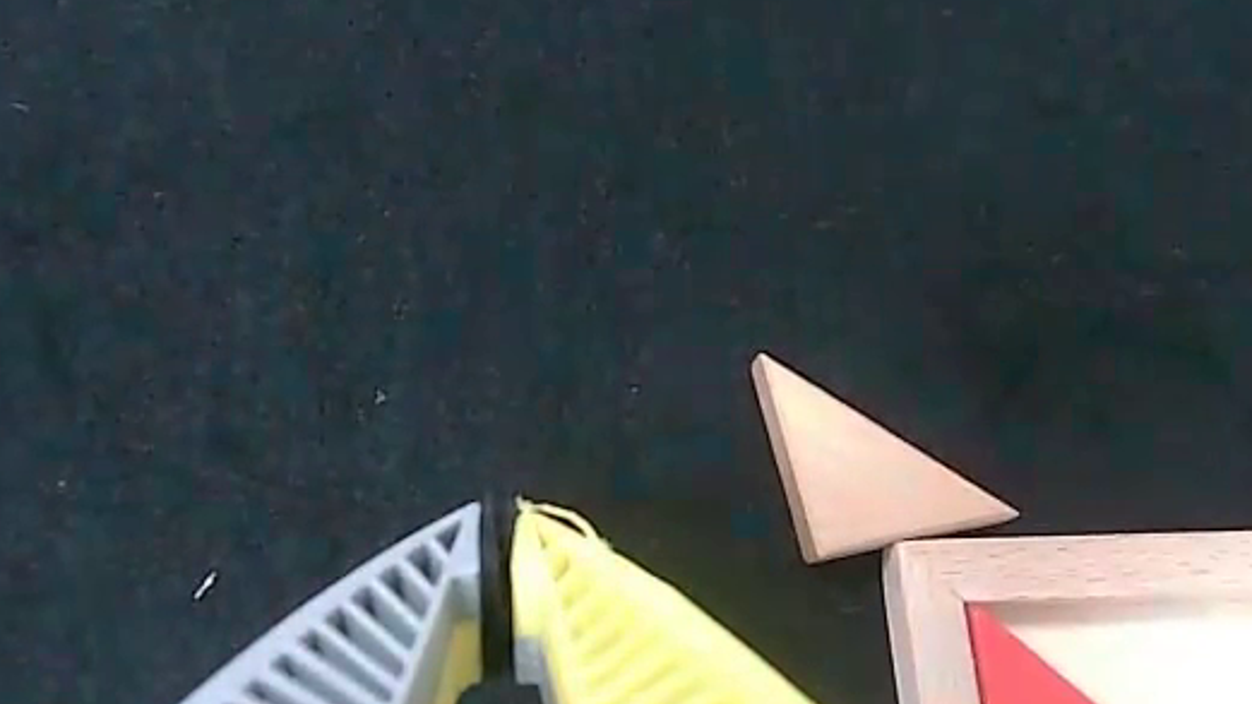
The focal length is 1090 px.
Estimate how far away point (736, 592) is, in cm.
17.3
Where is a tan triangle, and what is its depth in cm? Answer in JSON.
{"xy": [861, 491], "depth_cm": 17.2}
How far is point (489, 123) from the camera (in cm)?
20.0
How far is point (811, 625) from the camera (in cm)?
17.2
